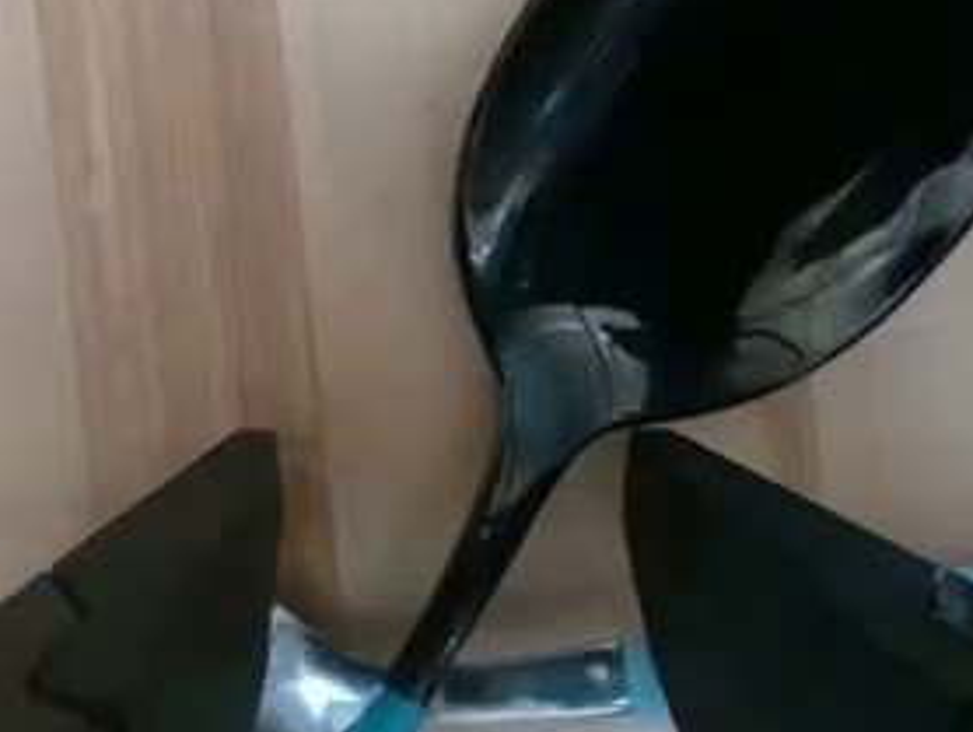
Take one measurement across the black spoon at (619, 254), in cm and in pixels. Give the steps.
Real span ≈ 3.3 cm
Edges: (473, 111), (760, 393)
Span in pixels = √((760 - 473)² + (393 - 111)²) = 402 px
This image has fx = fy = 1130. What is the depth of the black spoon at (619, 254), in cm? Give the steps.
Distance = focal length × real span / span in pixels = 1130 × 3.3 / 402 = 9.3 cm
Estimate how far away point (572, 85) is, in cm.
8.9
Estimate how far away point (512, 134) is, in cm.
9.0
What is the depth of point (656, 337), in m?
0.09
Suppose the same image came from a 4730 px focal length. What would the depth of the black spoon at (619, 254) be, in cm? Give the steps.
Distance = focal length × real span / span in pixels = 4730 × 3.3 / 402 = 38.8 cm
